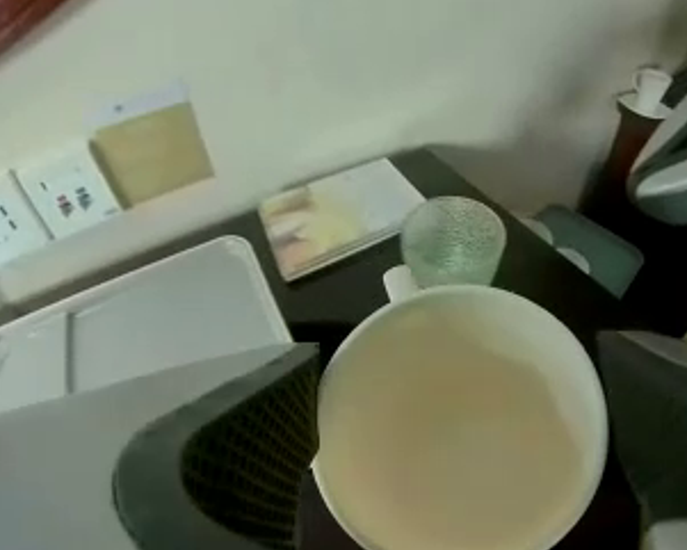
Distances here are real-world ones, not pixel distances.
direct distance pixel (345, 325)–pixel (544, 277) = 199 millimeters
pixel (236, 149) ↔ pixel (539, 92) distance = 540 millimeters
range to pixel (158, 229) = 416 millimeters
measured distance pixel (345, 354) to pixel (243, 3) = 332 millimeters
depth of pixel (236, 149) = 387 millimeters
pixel (539, 92) distance from viewpoint = 509 millimeters
camera range to pixel (544, 277) = 314 millimeters
